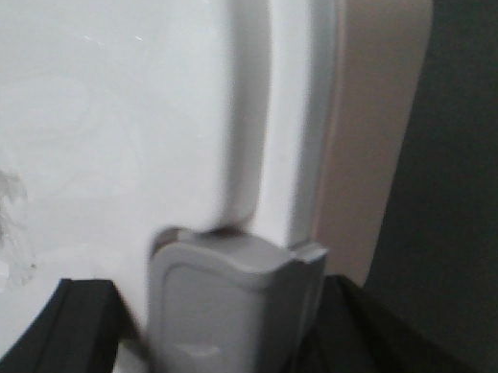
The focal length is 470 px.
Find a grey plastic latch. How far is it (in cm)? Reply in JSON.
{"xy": [233, 296], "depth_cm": 7.8}
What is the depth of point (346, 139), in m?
0.081
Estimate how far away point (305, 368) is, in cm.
8.9
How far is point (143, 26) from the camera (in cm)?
8.0
